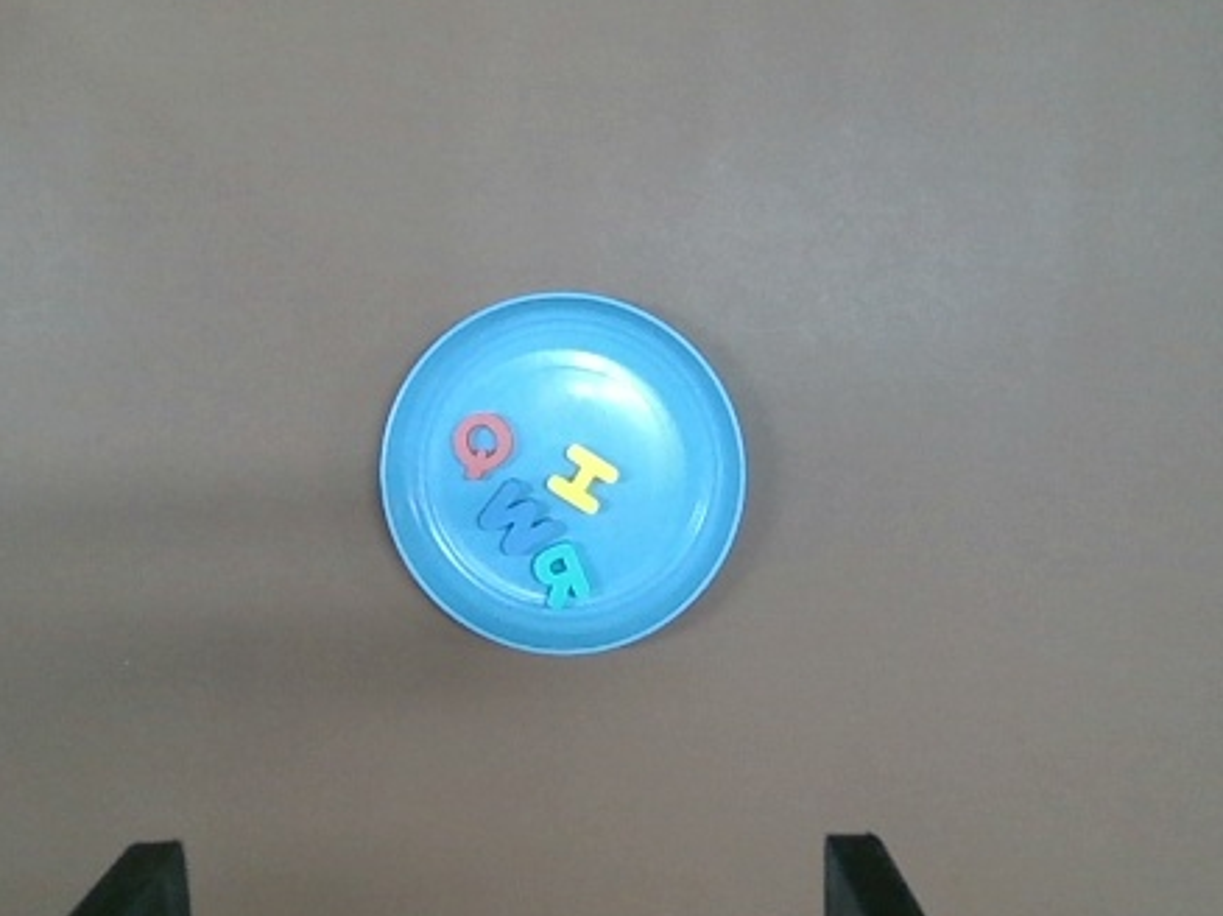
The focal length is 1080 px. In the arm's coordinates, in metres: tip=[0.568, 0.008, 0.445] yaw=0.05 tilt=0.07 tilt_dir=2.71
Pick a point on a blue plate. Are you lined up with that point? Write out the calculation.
Blue plate: pixel (565, 476)
Where the gripper would land: (605, 501)
Gap right in the image: about -0.022 m
Gap up in the image: about 0.014 m
Image right, in the arm's axes = (cos(yaw), sin(yaw)) = (cos(0.05), sin(0.05)) = (0.999, 0.050)
Image up, in the arm's axes = (-sin(yaw), cos(yaw)) = (-0.050, 0.999)
Move = gap right * image right + gap up * image up = -0.022 * (0.999, 0.050) + 0.014 * (-0.050, 0.999) = (-0.023, 0.013) m
Goal = tip + move = (0.568, 0.008) + (-0.023, 0.013) = (0.545, 0.021) m
Length of the move = sqrt((-0.023)^2 + 0.013^2) = 0.026 m
Lined up (within 0.02 m)? 0.026 >= 0.02, so no
